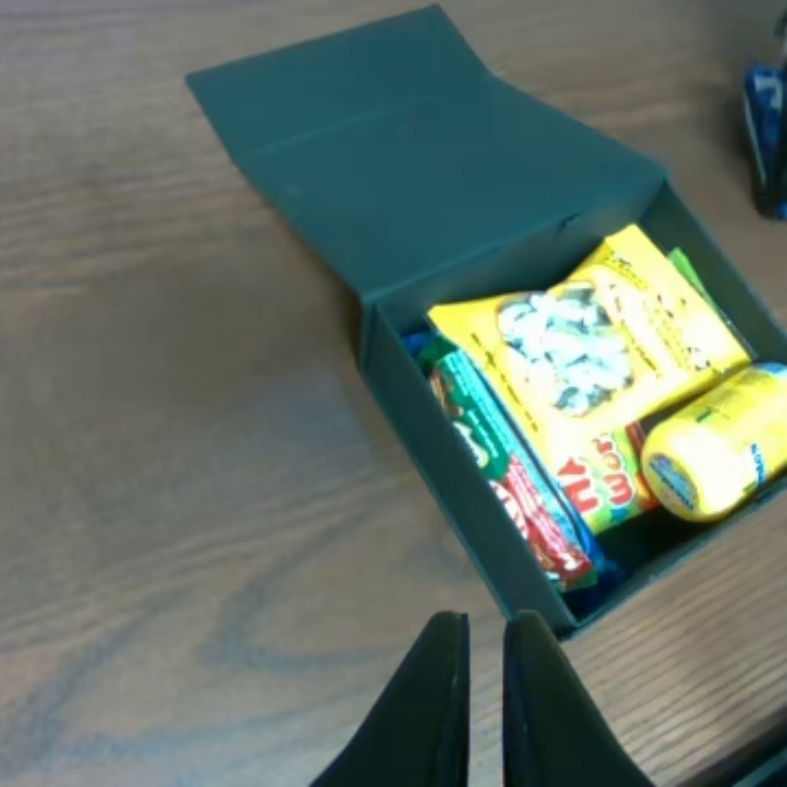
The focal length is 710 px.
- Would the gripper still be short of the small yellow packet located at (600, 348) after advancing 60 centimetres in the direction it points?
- No
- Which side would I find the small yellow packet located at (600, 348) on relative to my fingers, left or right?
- It's right for the small yellow packet located at (600, 348).
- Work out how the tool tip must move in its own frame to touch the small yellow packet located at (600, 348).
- The fingertips will meet the small yellow packet located at (600, 348) after a gripper-frame move of 6.6 centimetres to the right, 8.0 centimetres down and 29.8 centimetres forward.
